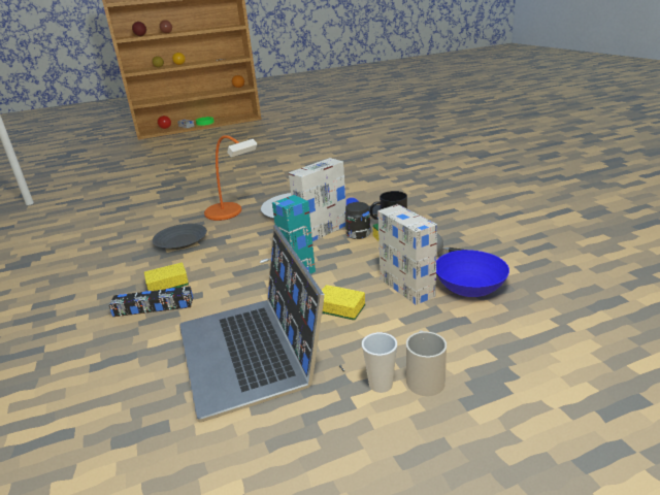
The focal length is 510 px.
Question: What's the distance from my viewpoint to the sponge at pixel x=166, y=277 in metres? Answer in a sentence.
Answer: It's 1.35 meters away.

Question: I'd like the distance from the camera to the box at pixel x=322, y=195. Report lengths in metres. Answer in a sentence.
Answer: It's 1.52 meters away.

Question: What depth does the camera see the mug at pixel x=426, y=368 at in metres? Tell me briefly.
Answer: 0.92 meters from the camera.

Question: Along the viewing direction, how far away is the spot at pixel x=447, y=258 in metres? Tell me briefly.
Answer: Looks like 1.31 meters.

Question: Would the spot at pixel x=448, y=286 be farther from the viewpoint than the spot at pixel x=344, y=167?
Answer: No.

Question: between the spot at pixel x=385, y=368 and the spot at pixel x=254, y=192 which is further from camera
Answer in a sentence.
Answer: The spot at pixel x=254, y=192 sits farther back.

